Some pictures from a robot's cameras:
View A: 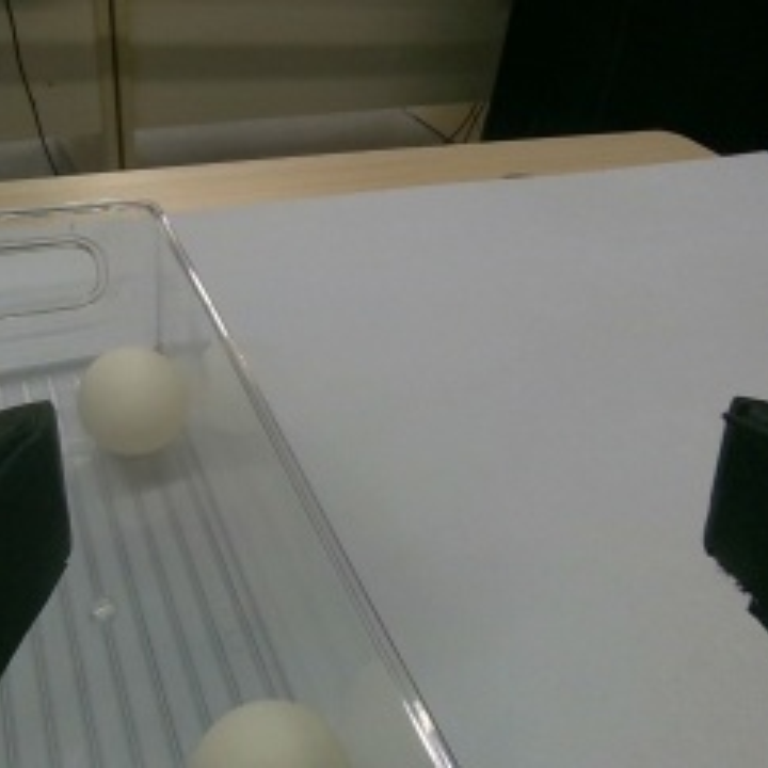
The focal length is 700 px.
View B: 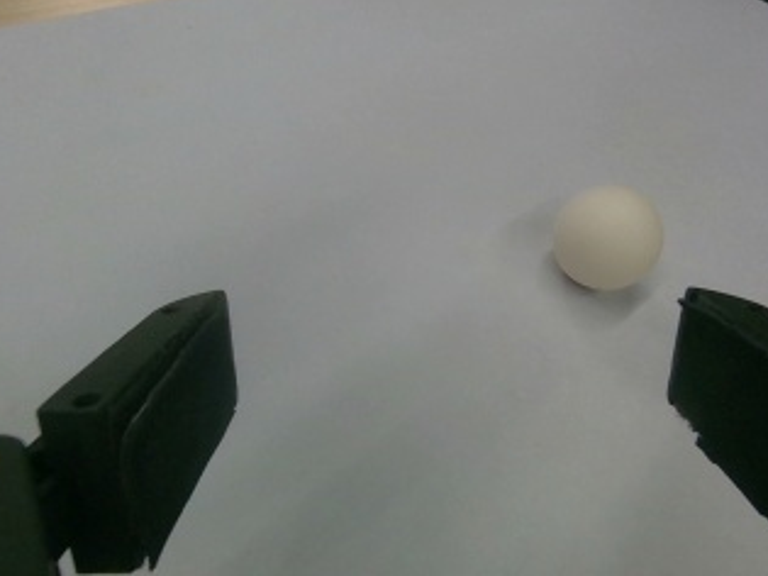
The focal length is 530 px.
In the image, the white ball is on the right.
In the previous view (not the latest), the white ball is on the left.
